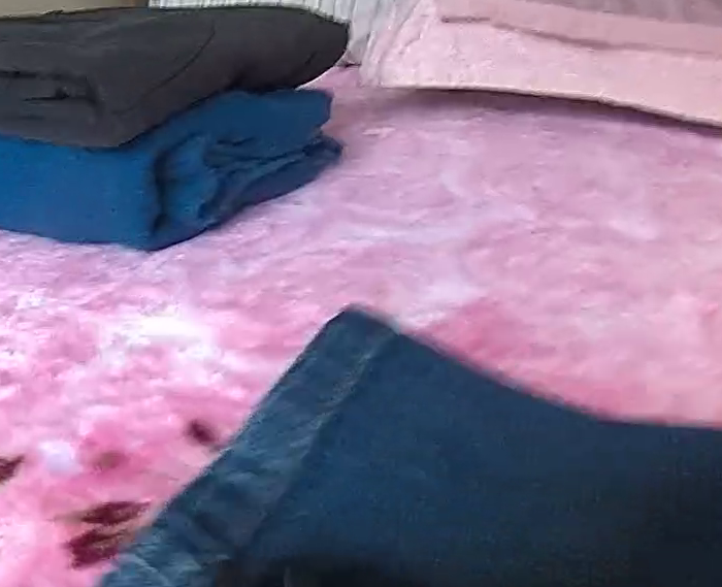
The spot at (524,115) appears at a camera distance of 27.2 inches.
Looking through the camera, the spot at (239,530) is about 6.9 inches away.
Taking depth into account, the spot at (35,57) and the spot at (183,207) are 4.4 inches apart.
